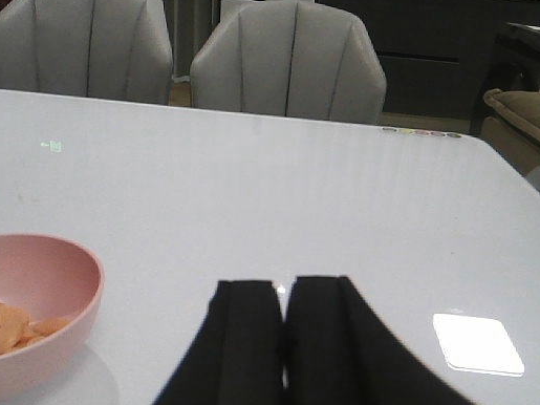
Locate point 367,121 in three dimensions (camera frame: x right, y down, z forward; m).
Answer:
(0.229, -0.191, 1.203)

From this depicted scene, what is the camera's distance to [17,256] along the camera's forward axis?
383 millimetres

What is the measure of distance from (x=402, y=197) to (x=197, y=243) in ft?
0.907

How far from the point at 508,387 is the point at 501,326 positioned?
0.237ft

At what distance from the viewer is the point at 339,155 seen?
757 mm

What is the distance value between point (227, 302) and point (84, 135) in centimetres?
69.9

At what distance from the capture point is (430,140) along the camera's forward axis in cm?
85.5

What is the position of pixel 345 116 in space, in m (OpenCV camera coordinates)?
(0.183, -0.207, 1.243)

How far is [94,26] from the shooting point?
1314mm

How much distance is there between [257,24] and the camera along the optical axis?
1264 millimetres

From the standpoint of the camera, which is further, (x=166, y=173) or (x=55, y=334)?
(x=166, y=173)

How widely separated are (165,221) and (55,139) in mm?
283

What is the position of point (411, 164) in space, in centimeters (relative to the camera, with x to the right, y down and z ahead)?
(20.6, -5.6, 75.0)

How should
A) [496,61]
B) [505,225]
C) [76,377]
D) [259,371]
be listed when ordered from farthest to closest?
[496,61]
[505,225]
[76,377]
[259,371]

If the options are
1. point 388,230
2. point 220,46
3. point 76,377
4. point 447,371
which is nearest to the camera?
point 76,377

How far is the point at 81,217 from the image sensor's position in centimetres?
53.2

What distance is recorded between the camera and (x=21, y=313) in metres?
0.372

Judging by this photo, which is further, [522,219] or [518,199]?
[518,199]

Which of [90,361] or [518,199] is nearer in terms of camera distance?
[90,361]

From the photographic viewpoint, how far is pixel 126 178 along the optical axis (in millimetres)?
623

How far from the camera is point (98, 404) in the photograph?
32.8 centimetres

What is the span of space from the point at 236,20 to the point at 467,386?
107.2 cm

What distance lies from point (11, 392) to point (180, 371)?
262 millimetres
